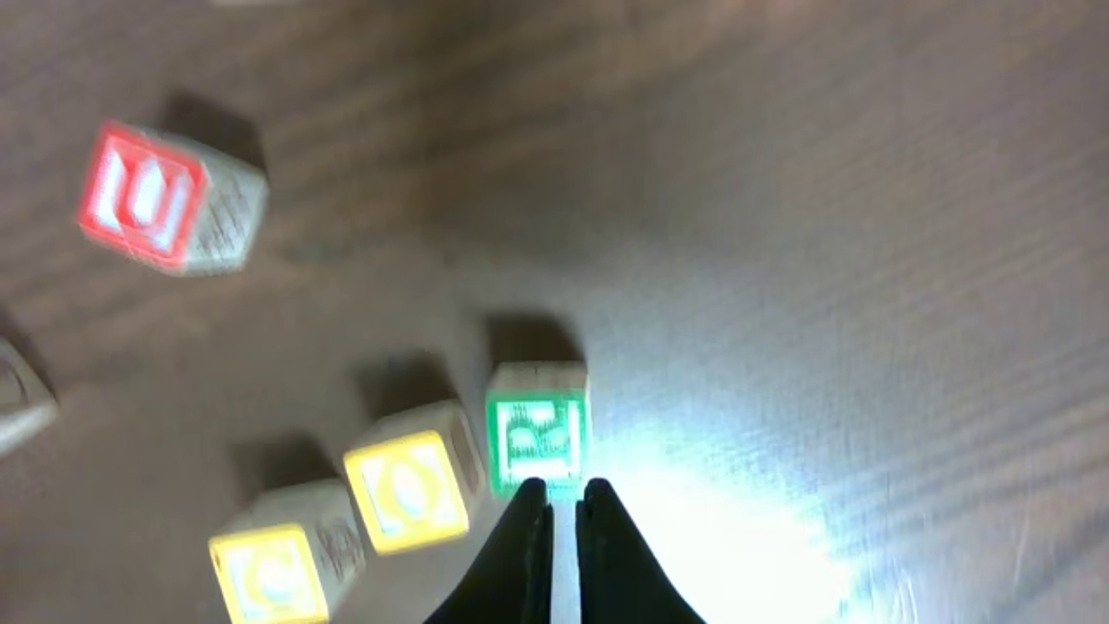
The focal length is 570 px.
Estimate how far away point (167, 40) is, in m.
0.17
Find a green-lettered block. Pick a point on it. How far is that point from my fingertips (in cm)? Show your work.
Where the fingertips would meet: at (553, 512), depth ~ 9.5 cm
Green-lettered block: at (538, 401), depth ~ 15.2 cm
Ahead = object depth - fingertip depth = 15.2 - 9.5 = 5.7 cm
Right of the fingertips ~ -0.5 cm
Down from the fingertips ~ -1.0 cm
Total distance = sqrt(ahead**2 + right**2 + down**2) = sqrt(5.7**2 + (-0.5)**2 + (-1.0)**2) = 5.8 cm
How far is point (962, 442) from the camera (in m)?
0.18
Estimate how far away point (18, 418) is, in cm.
17.9
